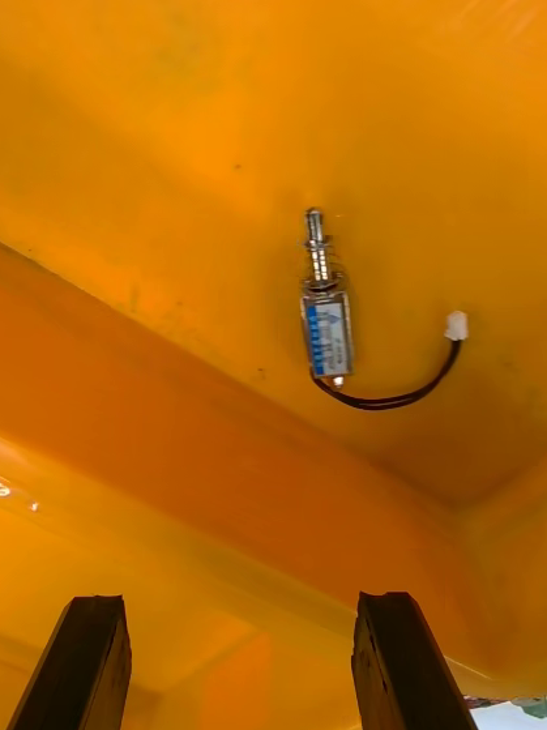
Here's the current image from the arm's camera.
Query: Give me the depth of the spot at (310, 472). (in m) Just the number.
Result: 0.18
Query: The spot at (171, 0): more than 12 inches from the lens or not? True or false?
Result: False.
